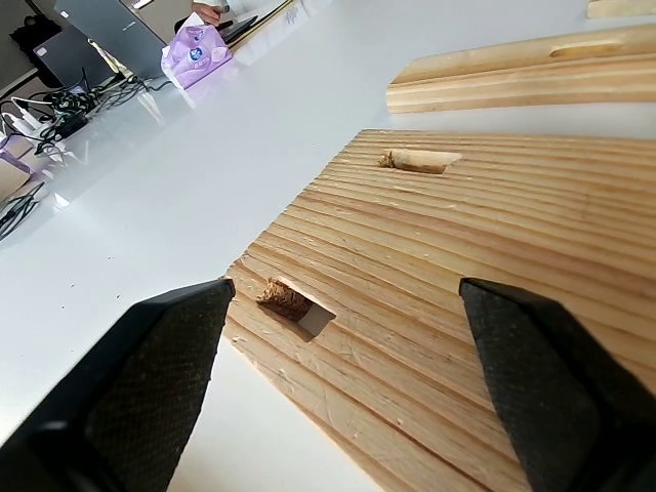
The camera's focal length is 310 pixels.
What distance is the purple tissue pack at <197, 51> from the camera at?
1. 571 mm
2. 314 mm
1.

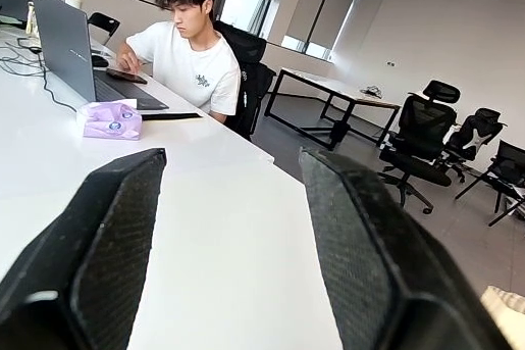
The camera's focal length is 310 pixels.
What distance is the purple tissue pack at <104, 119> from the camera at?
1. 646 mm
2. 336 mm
1.

